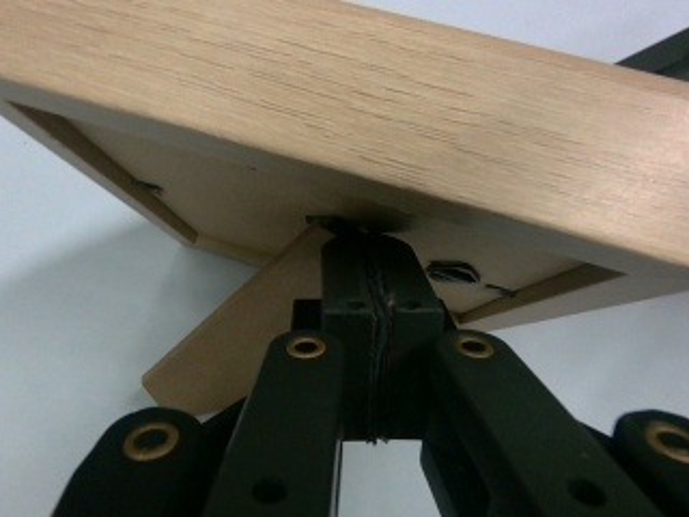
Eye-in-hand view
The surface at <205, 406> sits 13 cm from the camera.
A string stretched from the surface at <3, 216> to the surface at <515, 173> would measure 20 cm.
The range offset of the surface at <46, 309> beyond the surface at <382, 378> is 9 cm.
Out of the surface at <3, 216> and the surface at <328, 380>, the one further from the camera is the surface at <3, 216>.
